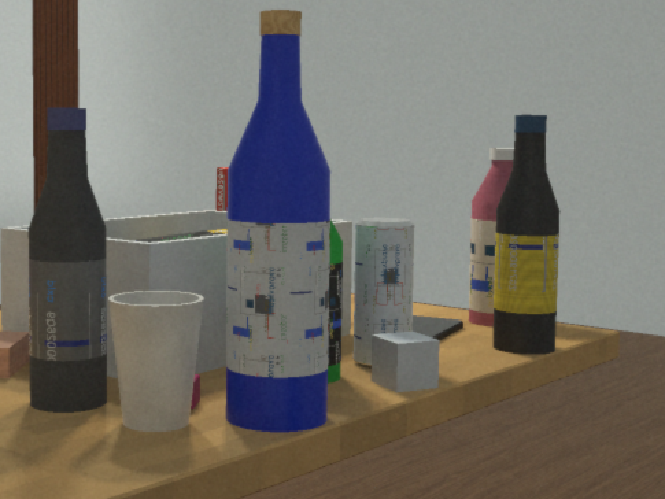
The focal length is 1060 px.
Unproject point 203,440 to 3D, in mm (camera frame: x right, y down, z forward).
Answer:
(-90, 133, 733)

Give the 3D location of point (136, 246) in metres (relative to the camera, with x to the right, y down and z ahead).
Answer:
(-0.164, -0.003, 0.876)

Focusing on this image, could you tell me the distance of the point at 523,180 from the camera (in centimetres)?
104.0

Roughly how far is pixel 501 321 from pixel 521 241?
82 mm

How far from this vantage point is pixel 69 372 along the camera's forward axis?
788 mm

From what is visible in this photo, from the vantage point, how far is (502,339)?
1057mm

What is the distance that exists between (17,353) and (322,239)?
32.7cm

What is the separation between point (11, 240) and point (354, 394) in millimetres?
357

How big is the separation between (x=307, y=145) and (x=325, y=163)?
0.021 metres

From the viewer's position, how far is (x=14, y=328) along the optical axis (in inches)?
38.57

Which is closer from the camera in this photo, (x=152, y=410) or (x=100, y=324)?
(x=152, y=410)

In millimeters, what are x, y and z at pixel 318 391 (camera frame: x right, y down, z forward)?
(-10, 103, 773)

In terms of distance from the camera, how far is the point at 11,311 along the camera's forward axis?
3.216 ft

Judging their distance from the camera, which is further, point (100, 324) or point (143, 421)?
point (100, 324)

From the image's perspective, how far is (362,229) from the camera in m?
0.956

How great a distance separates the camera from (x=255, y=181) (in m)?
0.741

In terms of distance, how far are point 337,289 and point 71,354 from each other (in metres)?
0.238

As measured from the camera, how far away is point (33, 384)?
79.8 cm

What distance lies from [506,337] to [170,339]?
425 millimetres

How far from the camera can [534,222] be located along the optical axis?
40.65 inches
